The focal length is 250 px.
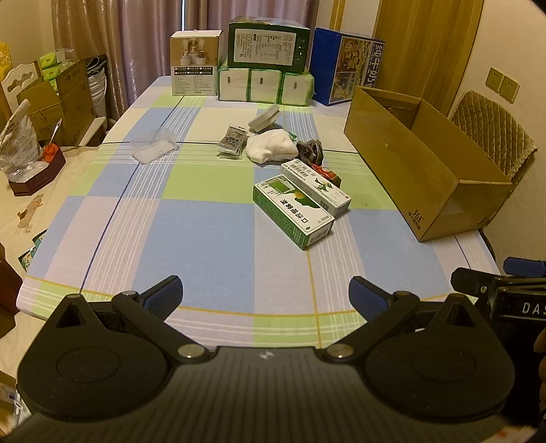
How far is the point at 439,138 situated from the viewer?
49.4cm

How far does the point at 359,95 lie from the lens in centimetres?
47.7

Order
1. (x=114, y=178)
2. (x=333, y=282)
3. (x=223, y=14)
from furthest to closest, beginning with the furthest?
(x=223, y=14) > (x=114, y=178) > (x=333, y=282)

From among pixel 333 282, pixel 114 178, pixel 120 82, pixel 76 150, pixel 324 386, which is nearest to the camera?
pixel 324 386

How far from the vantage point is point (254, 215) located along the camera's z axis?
14.57 inches

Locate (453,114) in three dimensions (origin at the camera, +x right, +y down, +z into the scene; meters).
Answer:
(0.803, -0.438, 0.810)

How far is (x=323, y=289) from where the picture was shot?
0.297 m

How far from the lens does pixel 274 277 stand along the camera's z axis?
11.94 inches

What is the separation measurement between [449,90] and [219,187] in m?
1.110

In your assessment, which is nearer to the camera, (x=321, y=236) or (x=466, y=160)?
(x=321, y=236)

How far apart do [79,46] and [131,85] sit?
569 mm

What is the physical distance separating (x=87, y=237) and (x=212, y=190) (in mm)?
212

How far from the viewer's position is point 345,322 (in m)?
0.268

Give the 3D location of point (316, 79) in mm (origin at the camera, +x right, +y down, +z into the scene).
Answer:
(146, -397, 656)

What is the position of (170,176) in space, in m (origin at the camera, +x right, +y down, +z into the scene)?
(-0.166, -0.070, 0.416)

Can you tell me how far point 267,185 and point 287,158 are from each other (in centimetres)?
10.4

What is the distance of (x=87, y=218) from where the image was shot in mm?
330

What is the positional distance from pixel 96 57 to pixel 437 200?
1.771m

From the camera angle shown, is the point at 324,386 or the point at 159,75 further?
the point at 159,75

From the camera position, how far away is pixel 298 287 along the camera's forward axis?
11.66 inches

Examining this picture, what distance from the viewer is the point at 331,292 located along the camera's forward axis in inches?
11.61

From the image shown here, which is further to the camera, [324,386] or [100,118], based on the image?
[100,118]

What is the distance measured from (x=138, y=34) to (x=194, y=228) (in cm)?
160.0
